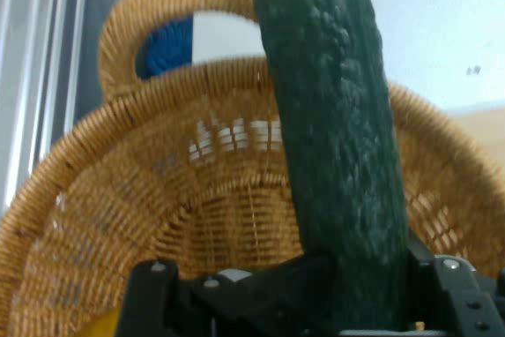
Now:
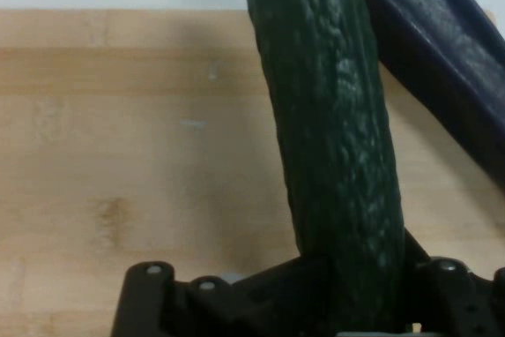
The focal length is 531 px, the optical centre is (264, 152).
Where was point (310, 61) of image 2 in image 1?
moved
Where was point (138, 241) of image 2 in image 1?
out of view
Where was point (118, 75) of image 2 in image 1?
out of view
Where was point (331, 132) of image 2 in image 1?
moved
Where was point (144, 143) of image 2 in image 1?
out of view
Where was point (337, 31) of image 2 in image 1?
moved
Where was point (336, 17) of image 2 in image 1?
moved
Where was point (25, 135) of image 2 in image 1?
out of view
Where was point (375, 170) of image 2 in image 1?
moved
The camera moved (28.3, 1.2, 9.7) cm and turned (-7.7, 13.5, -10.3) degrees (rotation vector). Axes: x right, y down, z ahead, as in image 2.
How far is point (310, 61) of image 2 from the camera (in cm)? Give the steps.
Same point in image 1: it moved, so can't triangulate
Depth ≈ 14.4 cm
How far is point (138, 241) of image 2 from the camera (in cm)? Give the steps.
Same point in image 1: out of view, so can't triangulate
Depth ≈ 22.4 cm
